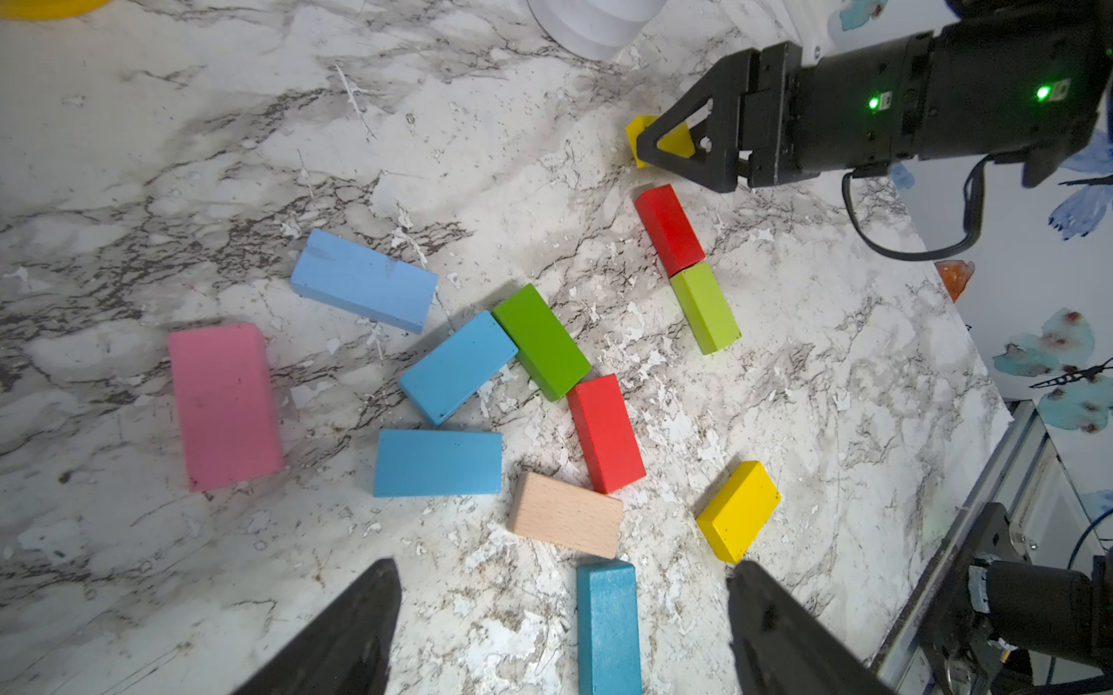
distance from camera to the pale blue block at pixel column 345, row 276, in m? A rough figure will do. 0.19 m or so.
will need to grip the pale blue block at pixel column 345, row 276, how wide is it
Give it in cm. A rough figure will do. About 3 cm.
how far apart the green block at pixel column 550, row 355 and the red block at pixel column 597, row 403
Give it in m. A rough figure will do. ~0.04 m
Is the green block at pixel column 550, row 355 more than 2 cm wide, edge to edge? yes
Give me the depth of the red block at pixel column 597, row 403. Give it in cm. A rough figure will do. Roughly 23 cm from the viewpoint.
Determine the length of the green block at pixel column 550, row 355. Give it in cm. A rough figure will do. close to 6 cm
